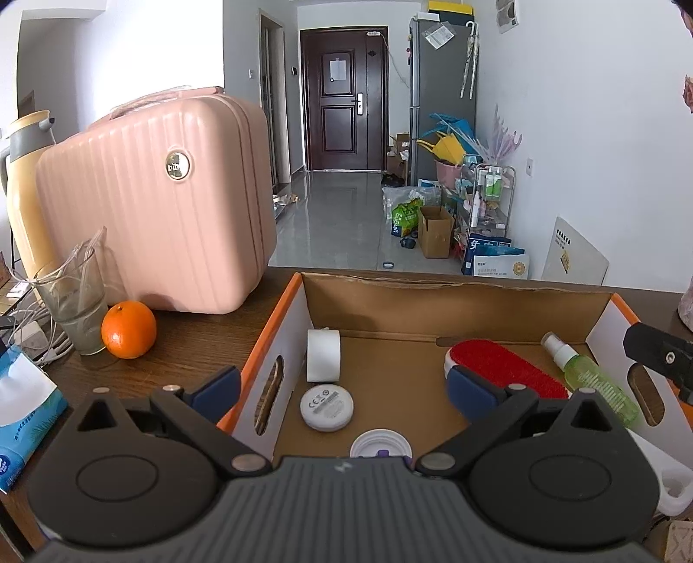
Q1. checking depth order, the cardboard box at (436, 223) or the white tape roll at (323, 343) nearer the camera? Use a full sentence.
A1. Between the cardboard box at (436, 223) and the white tape roll at (323, 343), the one that comes first in depth is the white tape roll.

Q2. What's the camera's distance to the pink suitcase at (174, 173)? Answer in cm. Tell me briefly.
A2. The pink suitcase at (174, 173) sits 25 centimeters from the camera.

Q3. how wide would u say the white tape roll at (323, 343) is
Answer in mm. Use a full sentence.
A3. The real-world width of the white tape roll at (323, 343) is close to 25 millimeters.

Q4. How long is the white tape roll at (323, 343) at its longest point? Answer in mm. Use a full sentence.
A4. The true length of the white tape roll at (323, 343), not its pixel size, is 43 millimeters.

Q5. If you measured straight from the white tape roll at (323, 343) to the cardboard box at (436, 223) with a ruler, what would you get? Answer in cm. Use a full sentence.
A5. A string stretched from the white tape roll at (323, 343) to the cardboard box at (436, 223) would measure 190 centimeters.

